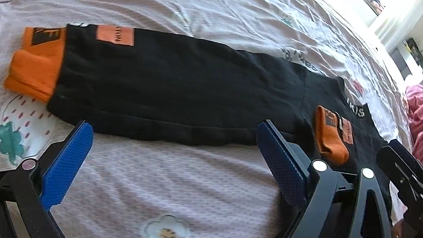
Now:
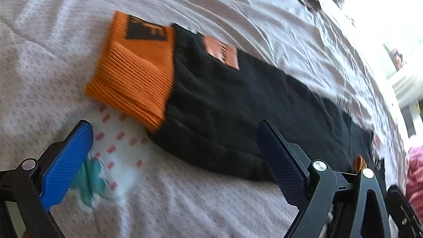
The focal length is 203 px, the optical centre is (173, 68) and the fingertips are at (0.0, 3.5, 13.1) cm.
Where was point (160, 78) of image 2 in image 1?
[50, 67]
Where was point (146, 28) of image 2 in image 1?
[46, 33]
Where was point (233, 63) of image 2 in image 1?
[128, 41]
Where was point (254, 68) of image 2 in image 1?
[155, 41]
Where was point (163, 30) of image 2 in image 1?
[58, 31]
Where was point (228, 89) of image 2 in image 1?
[115, 64]
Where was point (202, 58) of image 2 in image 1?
[90, 44]
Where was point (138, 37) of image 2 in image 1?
[40, 42]
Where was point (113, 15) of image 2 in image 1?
[24, 31]
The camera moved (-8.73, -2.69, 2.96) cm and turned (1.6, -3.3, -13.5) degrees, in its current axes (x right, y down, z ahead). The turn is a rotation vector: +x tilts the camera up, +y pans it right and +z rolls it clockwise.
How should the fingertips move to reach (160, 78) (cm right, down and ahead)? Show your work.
Same point in image 1: (50, 67)
Lens distortion: too large to triangulate
Depth ≈ 13.1 cm
Right of the camera = (x − centre x) × depth / focal length = (160 − 173) × 13.1 / 203 = -0.8 cm
Down from the camera = (y − centre y) × depth / focal length = (78 − 68) × 13.1 / 203 = 0.6 cm
From the fingertips = (right, down, depth) − fingertips = (-0.8, 0.6, 13.1) − (0.0, 3.5, 13.1) = (-0.8, -2.9, 0.0) cm
Between the fingers? no
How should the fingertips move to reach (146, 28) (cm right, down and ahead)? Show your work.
Same point in image 1: (46, 33)
Lens distortion: too large to triangulate
Depth ≈ 15.4 cm
Right of the camera = (x − centre x) × depth / focal length = (146 − 173) × 15.4 / 203 = -2.0 cm
Down from the camera = (y − centre y) × depth / focal length = (28 − 68) × 15.4 / 203 = -3.0 cm
From the fingertips = (right, down, depth) − fingertips = (-2.0, -3.0, 15.4) − (0.0, 3.5, 13.1) = (-2.0, -6.5, 2.3) cm
Between the fingers? no
